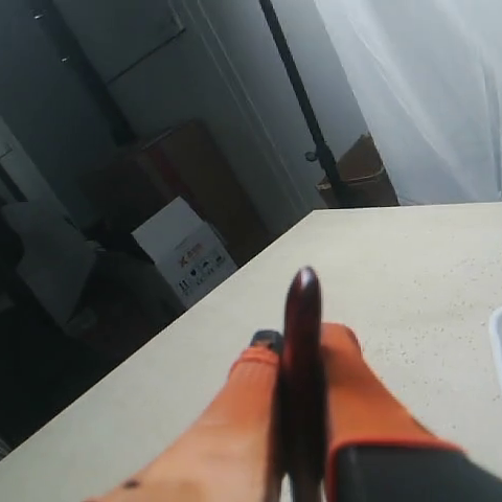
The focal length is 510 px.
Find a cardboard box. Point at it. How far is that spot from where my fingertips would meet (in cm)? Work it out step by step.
Where the fingertips would meet: at (301, 374), depth ≈ 12.0 cm
Cardboard box: at (187, 253), depth ≈ 149.6 cm
Ahead = object depth - fingertip depth = 149.6 - 12.0 = 137.6 cm
Right of the fingertips ≈ -31.2 cm
Down from the fingertips ≈ 3.6 cm
Total distance = sqrt(ahead^2 + right^2 + down^2) = sqrt(137.6^2 + (-31.2)^2 + 3.6^2) = 141.1 cm
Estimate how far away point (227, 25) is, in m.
1.47
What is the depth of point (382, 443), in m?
0.07
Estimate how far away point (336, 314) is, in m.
0.55
